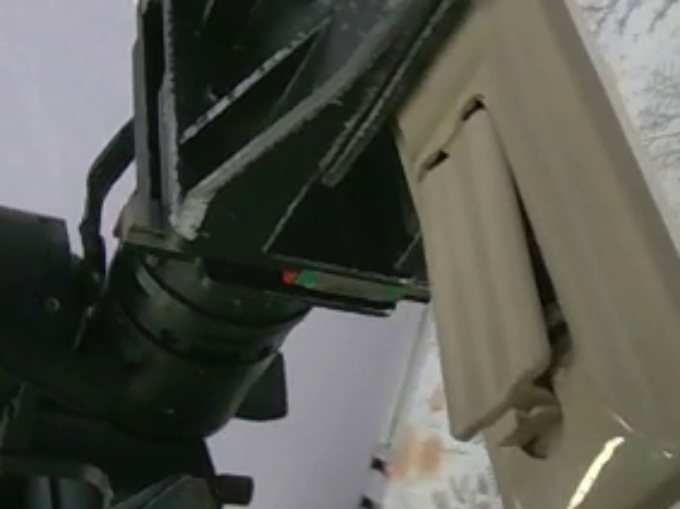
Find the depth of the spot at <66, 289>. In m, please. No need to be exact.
That's 0.31 meters.
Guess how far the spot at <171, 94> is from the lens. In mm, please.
It's about 251 millimeters away.
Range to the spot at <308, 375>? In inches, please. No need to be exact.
Approximately 31 inches.
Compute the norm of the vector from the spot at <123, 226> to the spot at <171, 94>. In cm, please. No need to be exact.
My estimate is 3 centimeters.
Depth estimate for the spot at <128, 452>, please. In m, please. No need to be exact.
I'd estimate 0.33 meters.
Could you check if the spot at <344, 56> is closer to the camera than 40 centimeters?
yes
